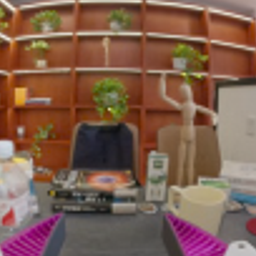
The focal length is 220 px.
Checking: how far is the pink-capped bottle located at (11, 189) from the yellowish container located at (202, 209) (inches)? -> 11.9 inches
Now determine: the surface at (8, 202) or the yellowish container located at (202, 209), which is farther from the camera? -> I'd go with the yellowish container located at (202, 209).
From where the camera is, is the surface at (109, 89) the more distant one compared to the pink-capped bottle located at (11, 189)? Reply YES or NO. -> YES
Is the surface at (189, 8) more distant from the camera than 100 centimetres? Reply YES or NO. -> YES
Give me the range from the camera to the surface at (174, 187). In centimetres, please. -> The camera is 43.7 centimetres from the surface at (174, 187).
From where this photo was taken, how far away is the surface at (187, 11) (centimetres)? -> 246.9 centimetres, roughly.
